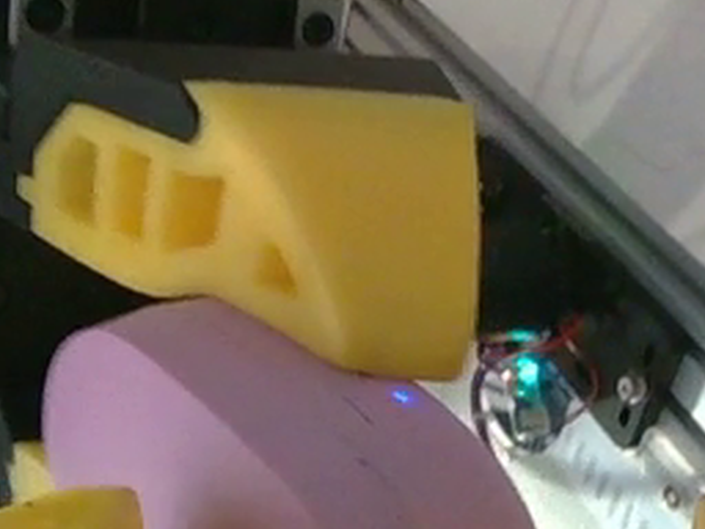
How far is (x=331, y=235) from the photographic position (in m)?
0.11

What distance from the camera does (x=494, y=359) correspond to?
60.0 centimetres

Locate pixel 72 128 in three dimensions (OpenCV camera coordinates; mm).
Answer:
(-34, -17, 133)

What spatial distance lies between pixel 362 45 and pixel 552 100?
0.800 ft

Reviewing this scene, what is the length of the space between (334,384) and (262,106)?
1.26 inches

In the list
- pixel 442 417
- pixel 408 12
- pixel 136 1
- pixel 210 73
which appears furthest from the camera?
pixel 408 12

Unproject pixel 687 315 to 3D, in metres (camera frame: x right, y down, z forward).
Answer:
(0.148, 0.022, 0.476)

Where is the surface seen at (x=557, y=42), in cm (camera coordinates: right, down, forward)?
(10.8, -11.7, 55.7)

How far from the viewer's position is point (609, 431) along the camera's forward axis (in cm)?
51.7

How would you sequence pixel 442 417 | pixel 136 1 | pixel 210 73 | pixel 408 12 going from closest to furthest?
pixel 442 417 < pixel 210 73 < pixel 136 1 < pixel 408 12

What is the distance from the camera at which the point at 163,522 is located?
0.10 metres

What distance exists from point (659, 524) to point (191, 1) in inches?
16.02

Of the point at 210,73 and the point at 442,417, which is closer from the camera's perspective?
the point at 442,417

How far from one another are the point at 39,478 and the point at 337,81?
65 millimetres

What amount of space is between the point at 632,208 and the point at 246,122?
0.42m

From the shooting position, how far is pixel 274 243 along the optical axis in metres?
0.11

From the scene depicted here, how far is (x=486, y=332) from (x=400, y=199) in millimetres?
439

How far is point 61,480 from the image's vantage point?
0.12m

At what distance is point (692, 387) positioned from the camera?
1.564 feet

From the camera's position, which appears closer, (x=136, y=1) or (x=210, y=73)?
(x=210, y=73)

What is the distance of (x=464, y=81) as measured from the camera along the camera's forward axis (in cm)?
64.0

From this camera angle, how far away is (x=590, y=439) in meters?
0.55
